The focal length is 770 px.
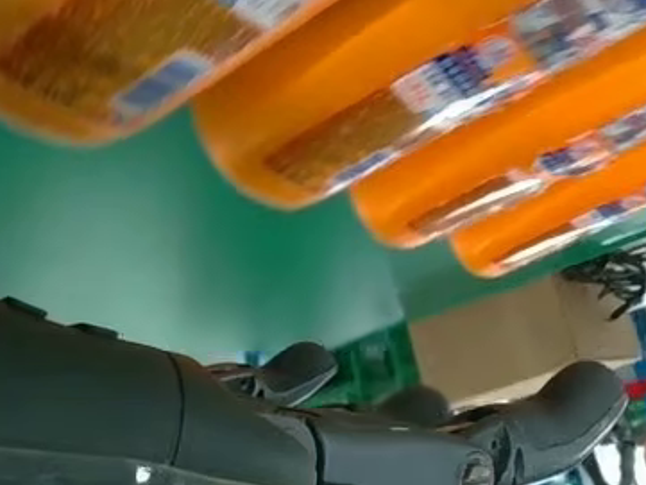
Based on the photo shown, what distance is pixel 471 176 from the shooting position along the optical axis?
0.366 m

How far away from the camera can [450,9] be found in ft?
0.815

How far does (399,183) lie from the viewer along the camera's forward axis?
0.376 metres

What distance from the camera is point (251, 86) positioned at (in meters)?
0.281

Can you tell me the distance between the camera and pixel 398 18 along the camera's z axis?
0.253 metres

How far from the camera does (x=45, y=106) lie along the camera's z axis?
232mm

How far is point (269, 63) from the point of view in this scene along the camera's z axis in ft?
0.905

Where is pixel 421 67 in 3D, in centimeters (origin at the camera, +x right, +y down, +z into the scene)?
(3.5, -6.1, 26.4)

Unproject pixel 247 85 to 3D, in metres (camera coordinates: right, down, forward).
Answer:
(-0.026, -0.057, 0.282)

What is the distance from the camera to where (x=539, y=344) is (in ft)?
2.786

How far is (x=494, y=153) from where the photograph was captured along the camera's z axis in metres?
0.354
